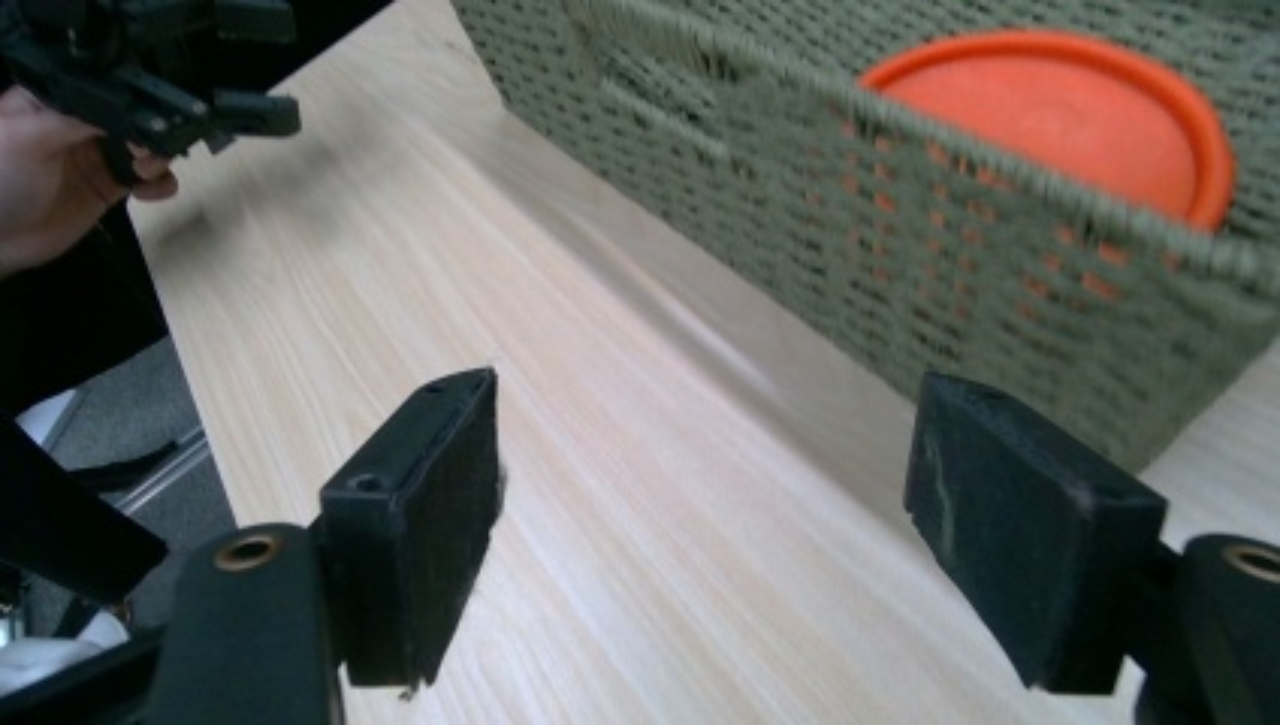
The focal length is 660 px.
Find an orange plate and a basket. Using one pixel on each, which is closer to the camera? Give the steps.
Orange plate: pixel (1070, 98), depth ≈ 26.7 cm
Basket: pixel (967, 267), depth ≈ 16.7 cm
Depths: 16.7 < 26.7
Closer: basket
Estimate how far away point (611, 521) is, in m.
0.254
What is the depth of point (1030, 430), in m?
0.080
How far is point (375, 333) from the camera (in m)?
0.349
